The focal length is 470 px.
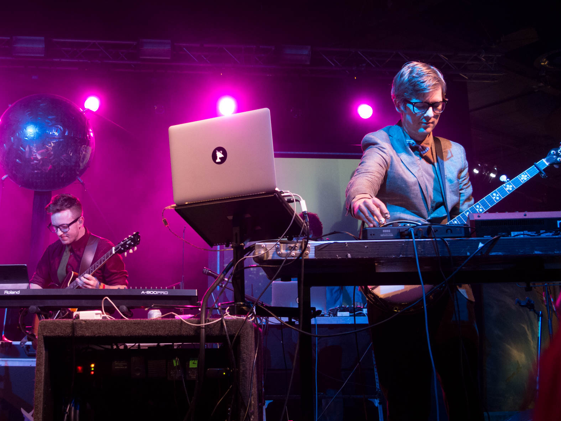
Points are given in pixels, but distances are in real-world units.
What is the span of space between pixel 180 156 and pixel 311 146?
17.0 feet

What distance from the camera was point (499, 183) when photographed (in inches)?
369

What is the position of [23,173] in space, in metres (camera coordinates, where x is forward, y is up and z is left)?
(5.18, 0.40, 2.81)

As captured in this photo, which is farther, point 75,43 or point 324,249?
point 75,43

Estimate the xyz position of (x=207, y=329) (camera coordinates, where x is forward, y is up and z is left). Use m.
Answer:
(1.68, -0.42, 0.26)

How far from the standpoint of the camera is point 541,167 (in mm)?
3798

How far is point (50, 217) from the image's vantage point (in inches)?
254

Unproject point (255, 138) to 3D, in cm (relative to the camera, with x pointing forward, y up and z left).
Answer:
(177, 27, 9)

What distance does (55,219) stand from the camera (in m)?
4.91

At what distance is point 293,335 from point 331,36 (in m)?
4.09

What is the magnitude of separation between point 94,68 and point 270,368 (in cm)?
487

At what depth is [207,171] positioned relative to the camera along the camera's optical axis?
1.84 m

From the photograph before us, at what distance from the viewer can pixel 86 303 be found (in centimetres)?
257

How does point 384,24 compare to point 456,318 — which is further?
point 384,24

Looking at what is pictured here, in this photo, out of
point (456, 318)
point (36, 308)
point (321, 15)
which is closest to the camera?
point (456, 318)

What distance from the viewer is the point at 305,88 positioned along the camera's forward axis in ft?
23.2

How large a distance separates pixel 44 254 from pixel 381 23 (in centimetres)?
494

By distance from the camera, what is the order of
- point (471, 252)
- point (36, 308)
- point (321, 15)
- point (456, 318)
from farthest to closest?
point (321, 15)
point (36, 308)
point (456, 318)
point (471, 252)

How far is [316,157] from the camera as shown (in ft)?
22.9

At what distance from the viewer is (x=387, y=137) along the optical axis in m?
2.58

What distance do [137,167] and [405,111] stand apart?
200 inches

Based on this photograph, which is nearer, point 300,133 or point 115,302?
point 115,302

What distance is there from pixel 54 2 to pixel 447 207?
5584mm
